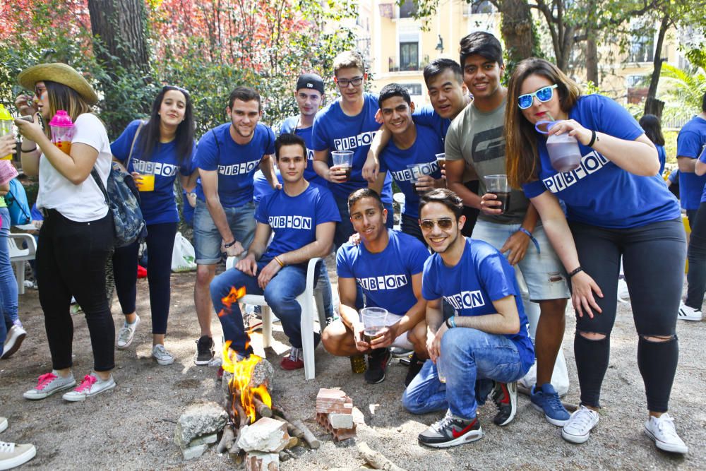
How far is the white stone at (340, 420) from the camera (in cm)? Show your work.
Edges: (328, 420), (354, 421)
Real size: about 14.4 cm
Size in the image = sqrt((354 - 328)^2 + (421 - 420)^2) = 26 px
Focal length: about 520 px
Distance = focal length * real size / size in the image = 520 * 14.4 / 26 = 288.0 cm
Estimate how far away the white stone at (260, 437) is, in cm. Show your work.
Edges: (239, 437), (290, 437)
Real size: about 26.5 cm
Size in the image = 290 - 239 = 51 px
Distance = focal length * real size / size in the image = 520 * 26.5 / 51 = 270.2 cm
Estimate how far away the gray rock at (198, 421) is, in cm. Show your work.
Edges: (176, 432), (226, 412)
Real size: about 30.2 cm
Size in the image = sqrt((226 - 176)^2 + (432 - 412)^2) = 54 px
Distance = focal length * real size / size in the image = 520 * 30.2 / 54 = 290.8 cm
